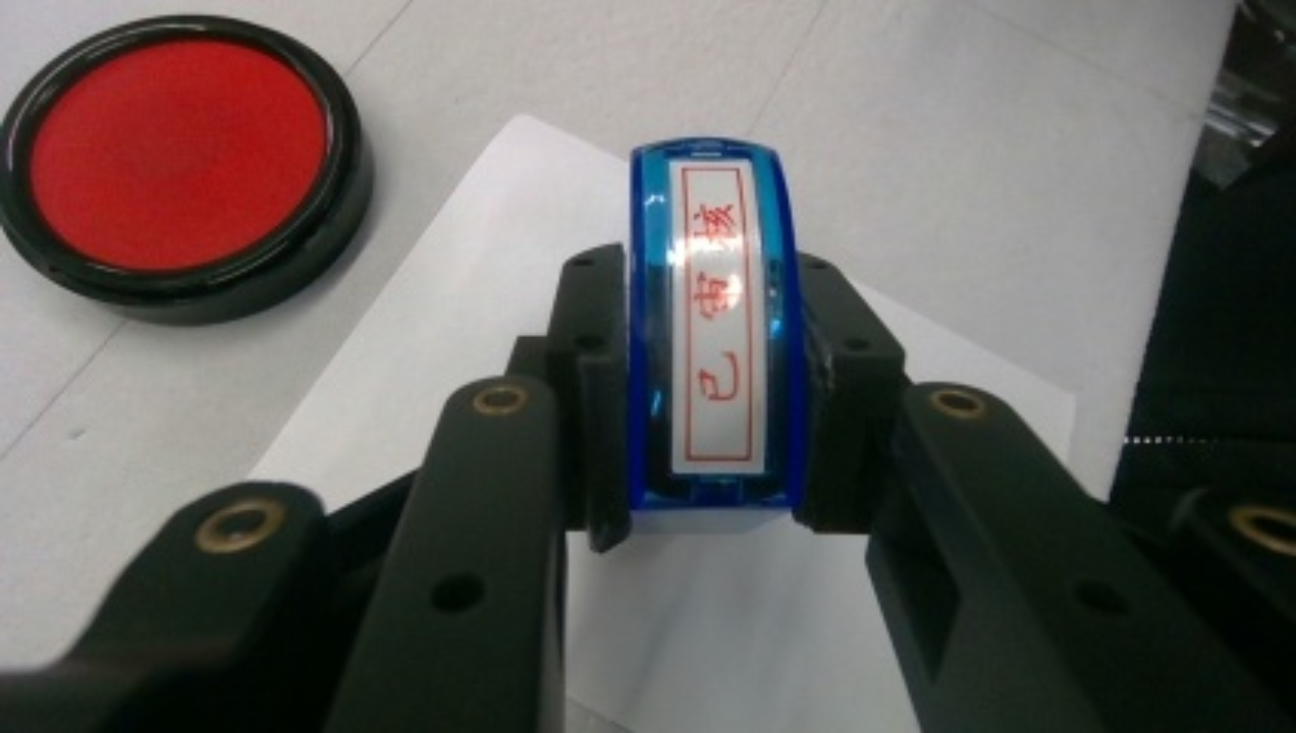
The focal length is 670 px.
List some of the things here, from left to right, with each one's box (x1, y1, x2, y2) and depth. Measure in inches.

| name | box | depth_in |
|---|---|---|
| red ink pad | [0, 15, 373, 321] | 5.2 |
| white paper sheet | [254, 116, 1076, 733] | 5.0 |

